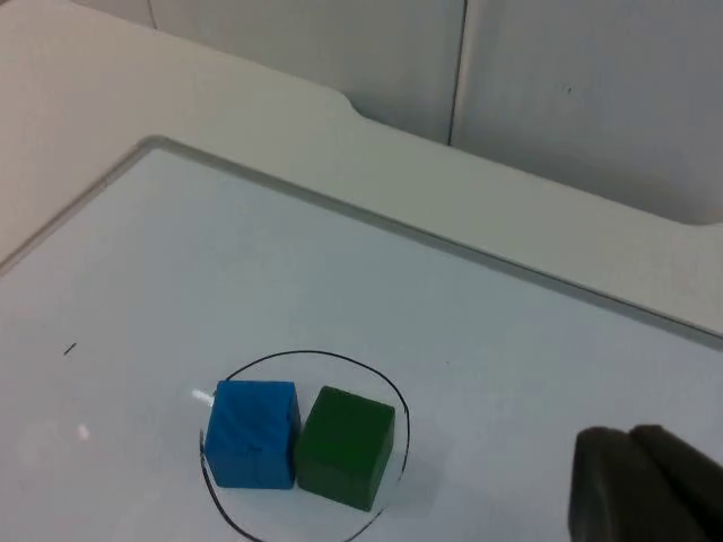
real distance the spot at pixel (95, 428) to the spot at pixel (430, 246) (m): 0.298
depth to the spot at pixel (477, 238) (m): 0.599
estimated depth of the spot at pixel (120, 322) (m): 0.537
